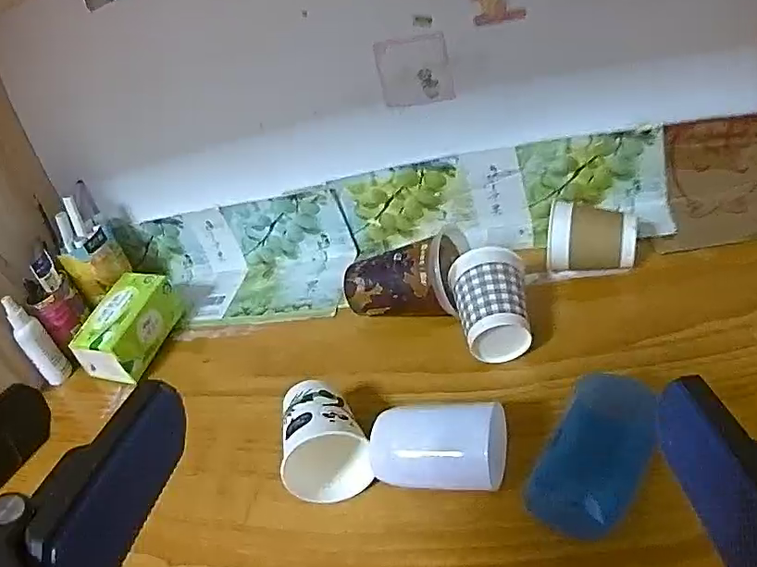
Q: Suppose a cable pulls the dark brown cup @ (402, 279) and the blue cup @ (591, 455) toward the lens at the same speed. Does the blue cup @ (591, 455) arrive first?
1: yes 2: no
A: 1
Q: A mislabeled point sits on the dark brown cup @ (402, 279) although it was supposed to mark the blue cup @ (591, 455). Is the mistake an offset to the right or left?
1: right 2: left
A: 2
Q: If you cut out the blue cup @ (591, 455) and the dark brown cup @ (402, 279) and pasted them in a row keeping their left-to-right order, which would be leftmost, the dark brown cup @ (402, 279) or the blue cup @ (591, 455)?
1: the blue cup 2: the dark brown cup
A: 2
